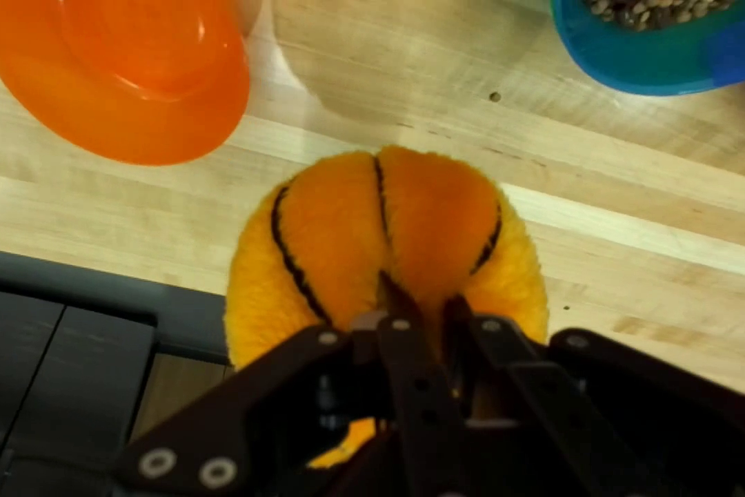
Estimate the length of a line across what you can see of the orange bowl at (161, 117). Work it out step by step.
Real size ≈ 12.1 cm
Edge pixels: (3, 83), (249, 83)
Apparent size = 249 − 3 = 246 px
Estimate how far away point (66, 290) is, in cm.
227.1
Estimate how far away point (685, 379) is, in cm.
10.6
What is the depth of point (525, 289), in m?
0.156
